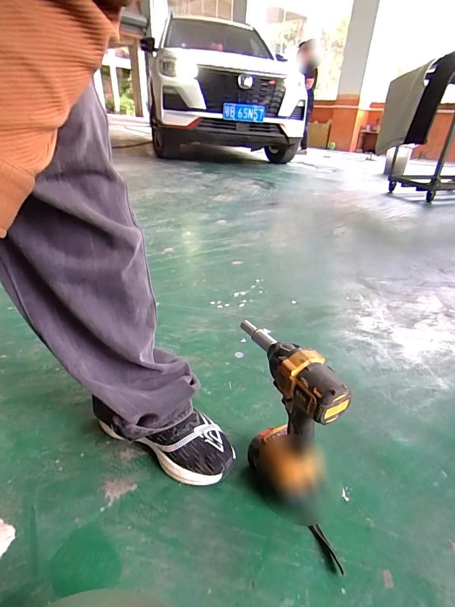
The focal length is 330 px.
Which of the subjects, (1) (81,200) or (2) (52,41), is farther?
(1) (81,200)

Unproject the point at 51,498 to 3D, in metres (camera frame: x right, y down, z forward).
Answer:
(-0.267, 0.299, 0.504)

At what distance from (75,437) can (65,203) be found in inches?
17.04

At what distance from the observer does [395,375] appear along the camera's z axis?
2.610 feet

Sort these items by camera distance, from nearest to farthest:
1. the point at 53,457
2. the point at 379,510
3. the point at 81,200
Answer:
the point at 81,200, the point at 379,510, the point at 53,457

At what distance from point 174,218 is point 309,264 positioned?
2.871 feet

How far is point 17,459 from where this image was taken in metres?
0.563

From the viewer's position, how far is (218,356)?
842mm

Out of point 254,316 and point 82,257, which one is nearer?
point 82,257

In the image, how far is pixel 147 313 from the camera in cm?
52.9

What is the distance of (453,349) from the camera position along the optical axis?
911 mm

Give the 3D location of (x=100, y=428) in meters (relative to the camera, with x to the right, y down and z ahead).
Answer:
(-0.238, 0.237, 0.627)

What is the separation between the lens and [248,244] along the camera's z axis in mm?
1633

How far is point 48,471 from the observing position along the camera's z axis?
1.799ft

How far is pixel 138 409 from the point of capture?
19.07 inches

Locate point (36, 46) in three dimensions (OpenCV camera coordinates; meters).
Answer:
(-0.132, -0.177, 0.259)

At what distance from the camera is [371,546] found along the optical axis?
43.7cm

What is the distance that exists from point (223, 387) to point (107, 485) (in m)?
0.298

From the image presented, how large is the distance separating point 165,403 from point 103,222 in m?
0.272

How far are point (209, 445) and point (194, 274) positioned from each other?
0.884m

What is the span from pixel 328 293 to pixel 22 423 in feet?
3.420

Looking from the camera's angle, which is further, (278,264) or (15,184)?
(278,264)

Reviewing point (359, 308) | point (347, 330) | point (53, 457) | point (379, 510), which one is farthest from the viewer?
point (359, 308)
